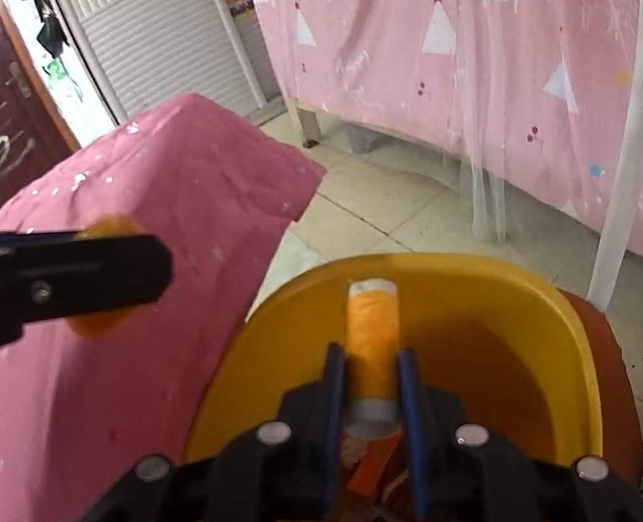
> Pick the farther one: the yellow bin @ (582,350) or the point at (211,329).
the point at (211,329)
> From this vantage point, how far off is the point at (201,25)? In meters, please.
1.714 m
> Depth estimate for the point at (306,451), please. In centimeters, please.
7.5 cm
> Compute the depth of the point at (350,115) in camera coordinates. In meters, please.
1.298 m
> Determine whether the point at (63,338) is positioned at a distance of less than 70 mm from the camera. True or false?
false
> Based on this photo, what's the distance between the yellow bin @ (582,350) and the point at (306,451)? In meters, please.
0.158 m
